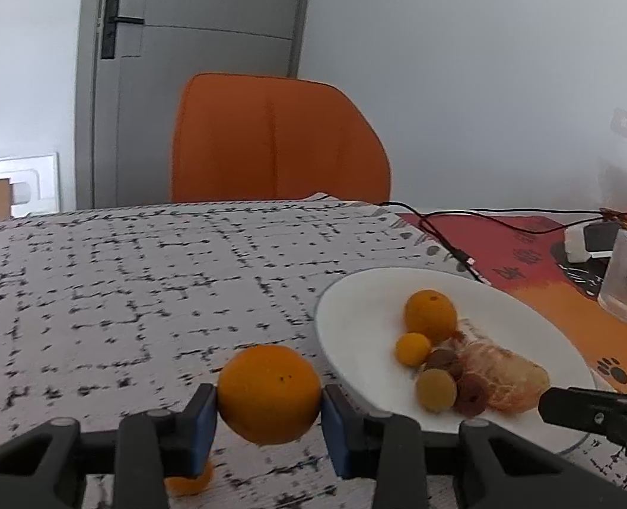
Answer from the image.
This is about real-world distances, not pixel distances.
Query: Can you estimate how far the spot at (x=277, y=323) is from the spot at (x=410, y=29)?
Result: approximately 116.4 centimetres
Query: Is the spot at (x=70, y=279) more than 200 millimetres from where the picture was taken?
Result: yes
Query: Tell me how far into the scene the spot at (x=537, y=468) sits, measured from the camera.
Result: approximately 7.4 centimetres
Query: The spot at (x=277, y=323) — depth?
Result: approximately 32.1 centimetres
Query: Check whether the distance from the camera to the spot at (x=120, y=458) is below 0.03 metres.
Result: no
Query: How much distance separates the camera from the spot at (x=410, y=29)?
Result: approximately 117.3 centimetres
